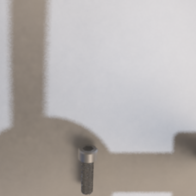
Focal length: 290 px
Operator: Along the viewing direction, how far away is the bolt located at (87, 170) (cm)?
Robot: About 13.7 cm.
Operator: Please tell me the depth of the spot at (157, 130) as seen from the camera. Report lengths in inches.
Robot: Roughly 5.4 in from the viewpoint.
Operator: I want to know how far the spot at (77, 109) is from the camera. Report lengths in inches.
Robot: 5.3 in, roughly.
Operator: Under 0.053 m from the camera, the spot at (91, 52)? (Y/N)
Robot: N
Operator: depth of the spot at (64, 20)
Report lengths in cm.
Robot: It's roughly 12.3 cm from the lens.
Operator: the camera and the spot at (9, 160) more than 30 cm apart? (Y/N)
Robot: N
